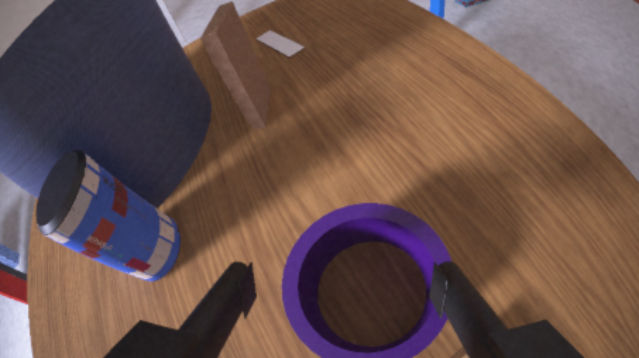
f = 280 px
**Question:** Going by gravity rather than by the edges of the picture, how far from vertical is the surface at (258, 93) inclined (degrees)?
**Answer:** 0°

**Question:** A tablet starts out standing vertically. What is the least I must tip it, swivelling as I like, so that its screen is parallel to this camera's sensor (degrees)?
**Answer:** 57°

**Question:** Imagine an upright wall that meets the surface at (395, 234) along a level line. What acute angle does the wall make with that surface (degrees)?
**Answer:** 0°

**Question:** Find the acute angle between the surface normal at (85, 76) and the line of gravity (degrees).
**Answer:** 90°

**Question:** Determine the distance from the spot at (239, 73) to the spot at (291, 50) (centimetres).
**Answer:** 14.0 cm

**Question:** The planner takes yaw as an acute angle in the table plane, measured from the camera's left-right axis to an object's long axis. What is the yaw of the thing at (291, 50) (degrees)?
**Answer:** 50°

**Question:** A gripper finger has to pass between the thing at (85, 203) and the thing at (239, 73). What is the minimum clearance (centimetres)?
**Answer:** 12.1 cm

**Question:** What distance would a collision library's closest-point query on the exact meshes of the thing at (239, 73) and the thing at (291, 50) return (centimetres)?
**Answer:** 5.5 cm

